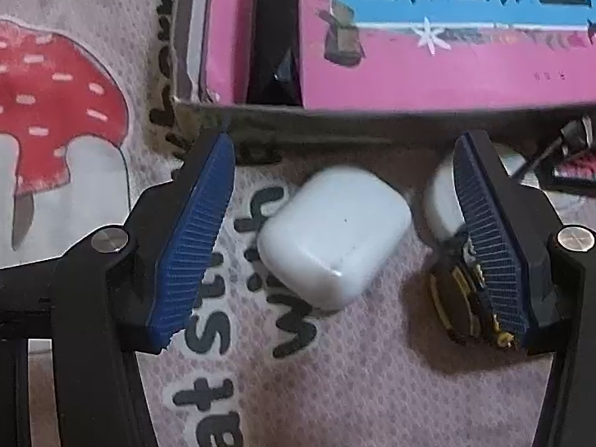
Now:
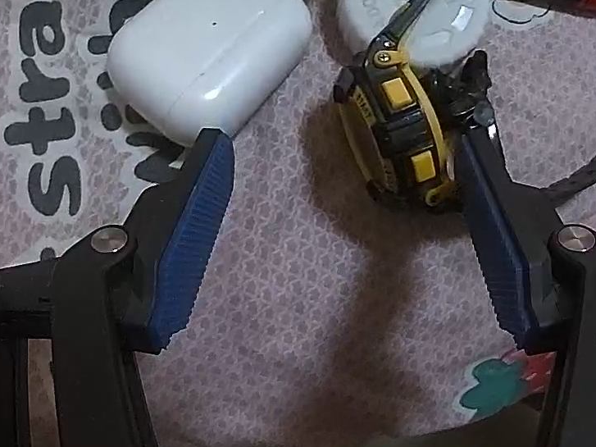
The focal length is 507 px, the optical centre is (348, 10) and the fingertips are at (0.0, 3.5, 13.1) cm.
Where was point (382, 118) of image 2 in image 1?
[474, 287]
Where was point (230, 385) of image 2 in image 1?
out of view
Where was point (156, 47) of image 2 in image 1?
[300, 236]
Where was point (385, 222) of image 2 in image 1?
[456, 356]
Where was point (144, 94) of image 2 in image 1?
[286, 268]
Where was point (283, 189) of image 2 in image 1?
[386, 337]
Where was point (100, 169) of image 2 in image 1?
[246, 321]
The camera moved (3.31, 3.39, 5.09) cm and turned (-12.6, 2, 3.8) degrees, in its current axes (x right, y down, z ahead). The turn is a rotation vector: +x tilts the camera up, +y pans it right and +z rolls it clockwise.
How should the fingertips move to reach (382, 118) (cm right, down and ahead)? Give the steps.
In image 1: (474, 287)
Lens distortion: too large to triangulate
Estimated depth ≈ 11.8 cm
Right of the camera = (x − centre x) × depth ÷ focal length = (382 − 348) × 11.8 ÷ 507 = 0.8 cm
Down from the camera = (y − centre y) × depth ÷ focal length = (118 − 10) × 11.8 ÷ 507 = 2.5 cm
Offset = (right, down, depth) − fingertips = (0.8, 2.5, 11.8) − (0.0, 3.5, 13.1) = (0.8, -1.0, -1.3) cm
Between the fingers? maybe
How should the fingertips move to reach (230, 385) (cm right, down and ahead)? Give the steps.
In image 1: out of view, so can't triangulate
Estimated depth ≈ 11.1 cm
Right of the camera ≈ -3.3 cm
Down from the camera ≈ 10.5 cm
Offset = (right, down, depth) − fingertips = (-3.3, 10.5, 11.1) − (0.0, 3.5, 13.1) = (-3.3, 7.0, -2.0) cm
Between the fingers? no
